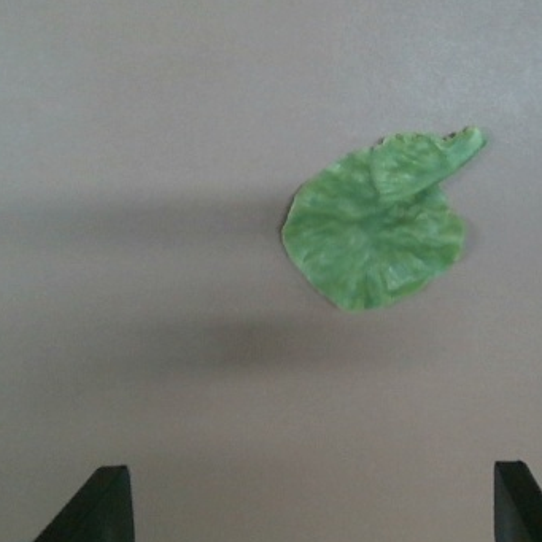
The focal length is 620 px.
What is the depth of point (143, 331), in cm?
43.7
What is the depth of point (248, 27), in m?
0.40
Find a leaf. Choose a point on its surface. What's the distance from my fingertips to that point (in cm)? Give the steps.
Where the fingertips would meet: at (314, 471), depth: about 16.4 cm
Leaf: at (371, 232), depth: about 41.7 cm
Forward = object depth - fingertip depth = 41.7 - 16.4 = 25.3 cm
Right of the fingertips: about 2.1 cm
Down from the fingertips: about -6.9 cm
Straight-line distance = sqrt(forward^2 + right^2 + down^2) = sqrt(25.3^2 + 2.1^2 + (-6.9)^2) = 26.3 cm
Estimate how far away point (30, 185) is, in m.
0.42
